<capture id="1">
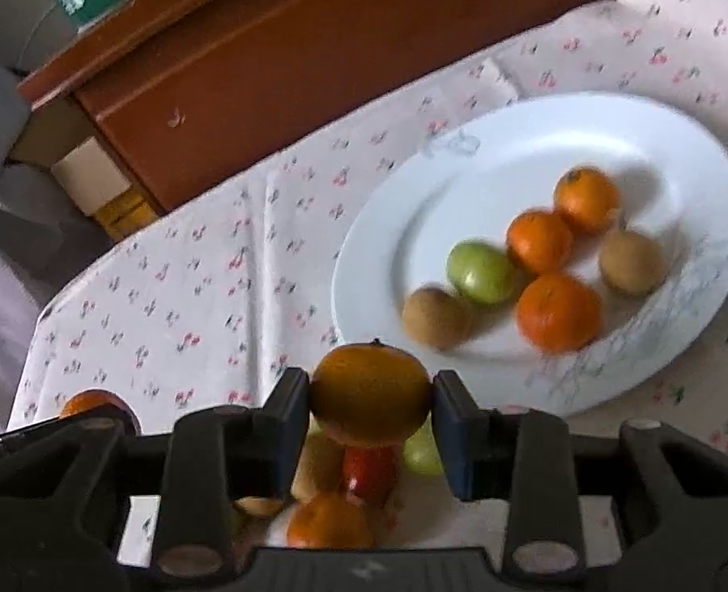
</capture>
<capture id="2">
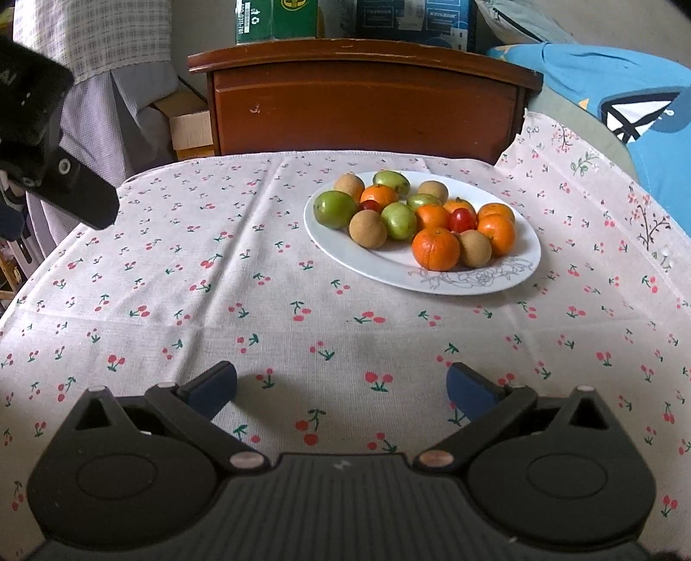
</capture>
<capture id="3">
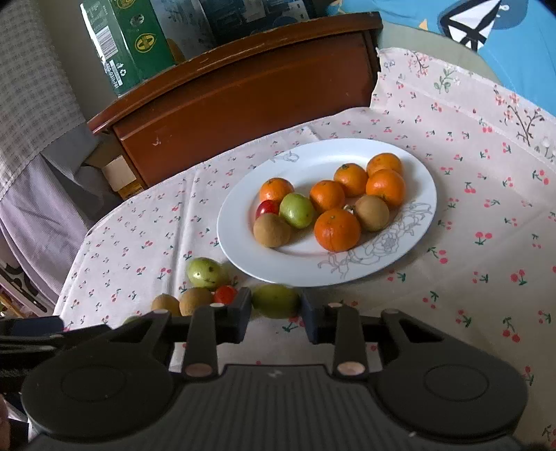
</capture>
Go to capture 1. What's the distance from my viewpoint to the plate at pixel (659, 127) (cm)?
28 cm
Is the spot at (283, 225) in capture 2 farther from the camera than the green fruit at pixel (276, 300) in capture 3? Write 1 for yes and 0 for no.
1
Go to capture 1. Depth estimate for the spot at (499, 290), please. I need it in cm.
25 cm
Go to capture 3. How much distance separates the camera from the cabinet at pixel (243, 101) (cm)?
35 cm
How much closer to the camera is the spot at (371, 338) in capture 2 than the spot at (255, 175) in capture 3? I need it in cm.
12 cm
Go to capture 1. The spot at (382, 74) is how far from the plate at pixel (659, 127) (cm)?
22 cm
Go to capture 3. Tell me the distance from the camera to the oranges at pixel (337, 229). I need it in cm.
17 cm
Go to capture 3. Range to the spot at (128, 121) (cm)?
34 cm
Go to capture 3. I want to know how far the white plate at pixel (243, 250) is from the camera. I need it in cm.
21 cm
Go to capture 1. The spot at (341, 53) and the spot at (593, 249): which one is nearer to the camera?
The spot at (593, 249)
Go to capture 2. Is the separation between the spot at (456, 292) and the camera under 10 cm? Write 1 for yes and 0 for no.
0
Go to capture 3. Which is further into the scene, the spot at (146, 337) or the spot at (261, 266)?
The spot at (261, 266)
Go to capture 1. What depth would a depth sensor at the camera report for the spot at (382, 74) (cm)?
43 cm
